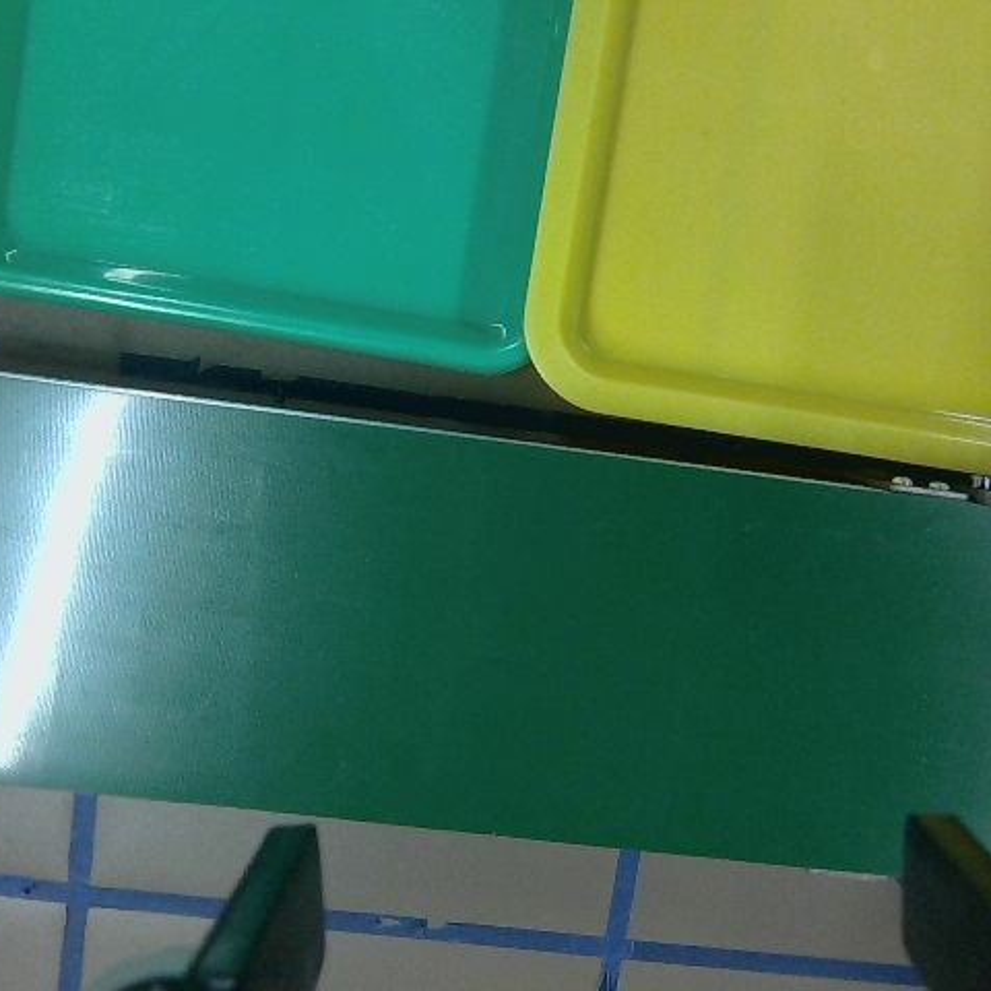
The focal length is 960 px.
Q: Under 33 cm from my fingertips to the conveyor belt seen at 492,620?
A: yep
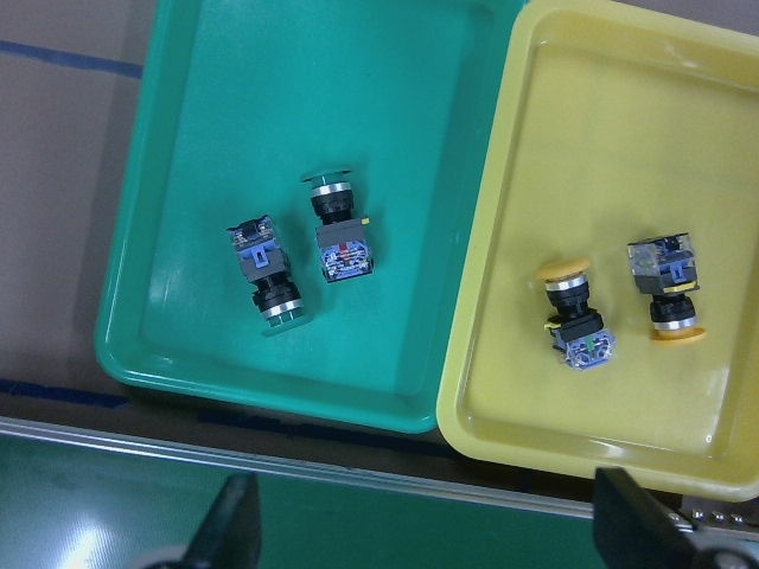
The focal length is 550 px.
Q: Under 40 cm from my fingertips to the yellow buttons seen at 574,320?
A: yep
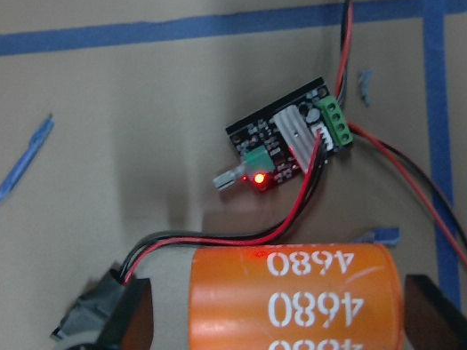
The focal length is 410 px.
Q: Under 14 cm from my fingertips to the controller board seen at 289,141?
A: yep
